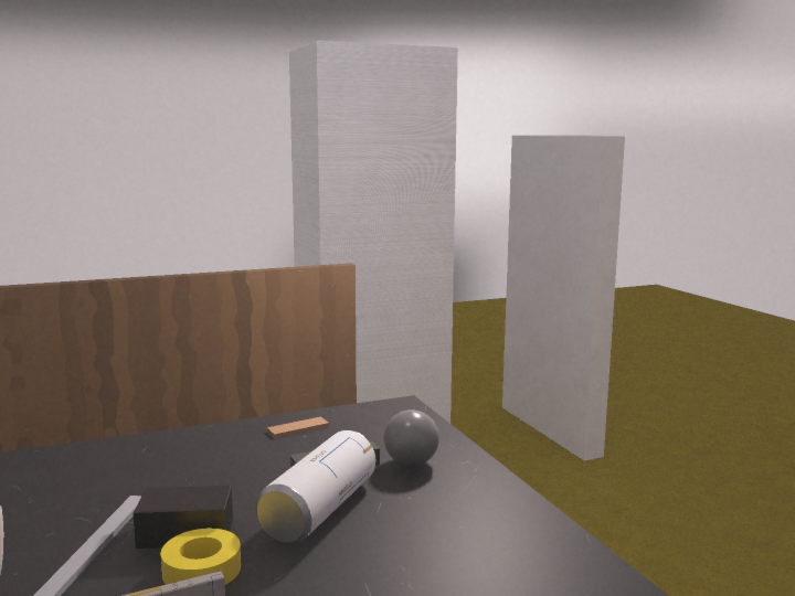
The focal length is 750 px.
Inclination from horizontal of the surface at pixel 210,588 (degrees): 90
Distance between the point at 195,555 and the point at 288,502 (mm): 83
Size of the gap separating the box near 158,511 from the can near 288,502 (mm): 24
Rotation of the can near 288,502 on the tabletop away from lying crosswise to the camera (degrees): 67
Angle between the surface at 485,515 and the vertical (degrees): 90
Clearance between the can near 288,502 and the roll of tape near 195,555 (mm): 27
